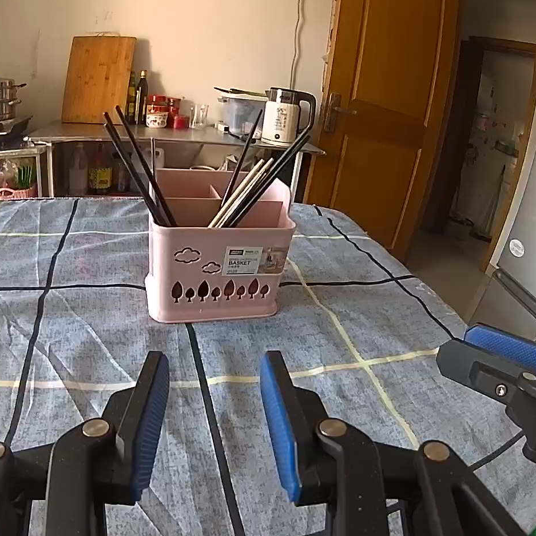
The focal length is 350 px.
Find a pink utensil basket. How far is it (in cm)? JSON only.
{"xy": [203, 273], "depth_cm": 35.6}
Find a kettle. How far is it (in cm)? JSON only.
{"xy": [283, 108], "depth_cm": 126.7}
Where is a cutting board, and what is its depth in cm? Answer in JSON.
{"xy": [99, 59], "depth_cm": 135.2}
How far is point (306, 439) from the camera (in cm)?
7.5
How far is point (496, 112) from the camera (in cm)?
251.6
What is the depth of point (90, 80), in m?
1.39
